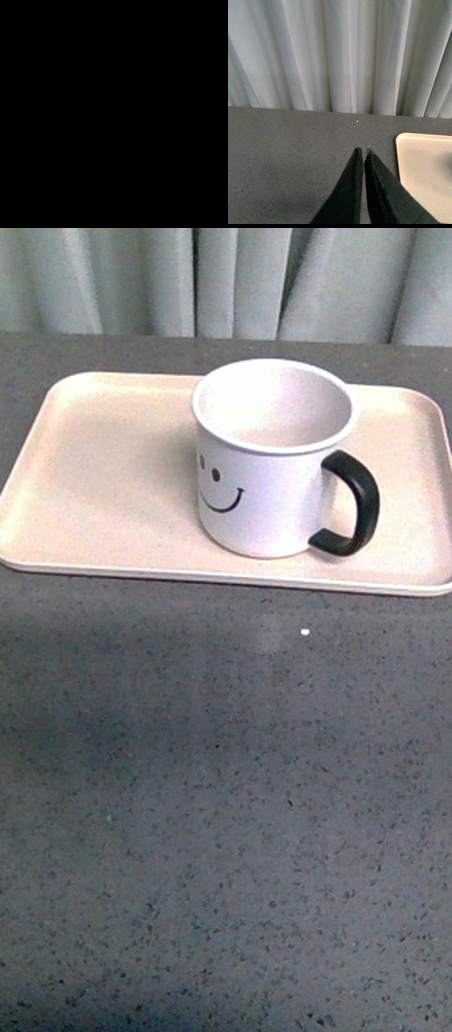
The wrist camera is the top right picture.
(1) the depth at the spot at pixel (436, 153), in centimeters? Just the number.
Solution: 43.5
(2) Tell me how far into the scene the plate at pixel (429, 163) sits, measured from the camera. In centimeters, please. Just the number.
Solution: 40.8
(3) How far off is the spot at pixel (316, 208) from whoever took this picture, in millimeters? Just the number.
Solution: 326
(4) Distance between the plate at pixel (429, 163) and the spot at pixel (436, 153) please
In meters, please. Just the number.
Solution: 0.043
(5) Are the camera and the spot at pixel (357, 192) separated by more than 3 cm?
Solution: Yes
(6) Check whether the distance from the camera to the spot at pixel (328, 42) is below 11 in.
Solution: No
